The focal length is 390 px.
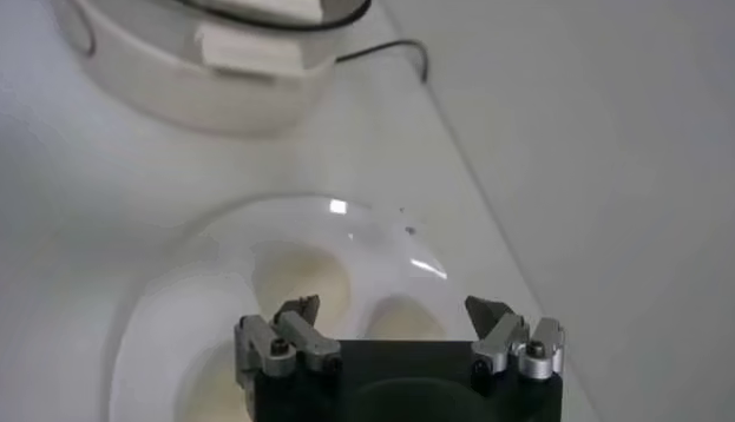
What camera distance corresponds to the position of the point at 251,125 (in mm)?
416

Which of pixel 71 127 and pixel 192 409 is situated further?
pixel 71 127

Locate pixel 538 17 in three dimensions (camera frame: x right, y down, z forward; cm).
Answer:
(20.4, -23.1, 45.4)

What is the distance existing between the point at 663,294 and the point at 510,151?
0.230 metres

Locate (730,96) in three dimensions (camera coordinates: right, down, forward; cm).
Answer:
(30.9, -9.8, 32.0)

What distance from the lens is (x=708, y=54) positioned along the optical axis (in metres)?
0.331

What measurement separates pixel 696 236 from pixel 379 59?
428 mm

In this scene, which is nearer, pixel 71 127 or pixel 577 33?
pixel 71 127

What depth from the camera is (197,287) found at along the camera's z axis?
31.6 cm

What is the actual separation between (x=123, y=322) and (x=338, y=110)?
31.6cm

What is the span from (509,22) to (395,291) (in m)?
0.363

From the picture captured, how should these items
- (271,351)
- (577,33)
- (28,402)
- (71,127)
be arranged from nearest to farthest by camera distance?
(271,351)
(28,402)
(71,127)
(577,33)

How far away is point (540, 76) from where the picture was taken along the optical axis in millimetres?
455

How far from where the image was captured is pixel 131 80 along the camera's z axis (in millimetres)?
359

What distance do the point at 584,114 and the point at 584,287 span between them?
196 millimetres

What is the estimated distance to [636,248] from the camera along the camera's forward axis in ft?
1.278

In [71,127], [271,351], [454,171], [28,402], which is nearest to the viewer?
[271,351]

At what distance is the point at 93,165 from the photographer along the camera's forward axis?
337mm

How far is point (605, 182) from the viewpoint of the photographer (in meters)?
0.409

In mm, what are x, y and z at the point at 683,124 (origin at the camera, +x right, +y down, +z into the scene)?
(294, -80, 349)

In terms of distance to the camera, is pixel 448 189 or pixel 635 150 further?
pixel 448 189

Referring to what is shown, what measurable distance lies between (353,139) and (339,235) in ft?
0.437

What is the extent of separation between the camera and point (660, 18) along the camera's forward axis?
14.24 inches
